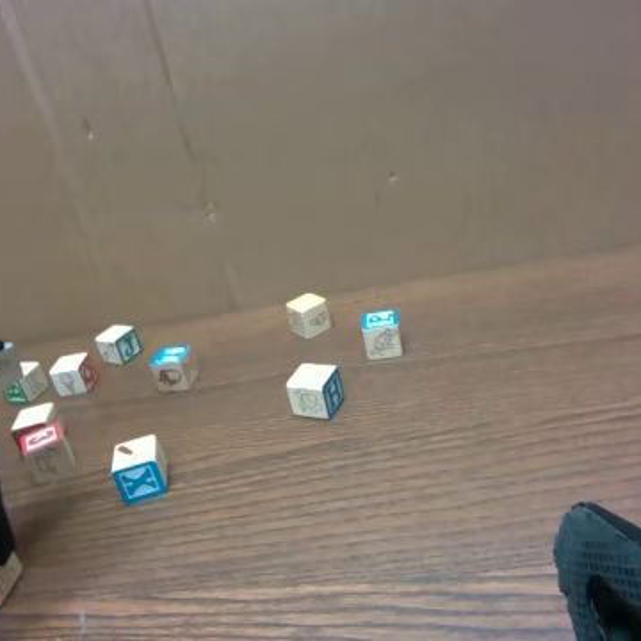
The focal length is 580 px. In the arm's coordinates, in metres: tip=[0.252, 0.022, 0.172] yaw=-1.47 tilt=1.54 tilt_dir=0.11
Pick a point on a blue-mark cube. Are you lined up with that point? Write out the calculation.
Blue-mark cube: pixel (137, 454)
Where the gripper would land, going straight down: below the image
Offset right in the image ≈ -0.141 m
Offset up in the image ≈ 0.243 m
Image right, in the arm's axes = (cos(yaw), sin(yaw)) = (cos(-1.47), sin(-1.47)) = (0.101, -0.995)
Image up, in the arm's axes = (-sin(yaw), cos(yaw)) = (0.995, 0.101)
Move = offset right × image right + offset up × image up = -0.141 × (0.101, -0.995) + 0.243 × (0.995, 0.101) = (0.228, 0.165) m
New position = tip + move = (0.252, 0.022) + (0.228, 0.165) = (0.480, 0.187) m
Distance to move = √(0.228² + 0.165²) = 0.281 m
Lined up (within 0.02 m)? 0.281 ≥ 0.02, so no
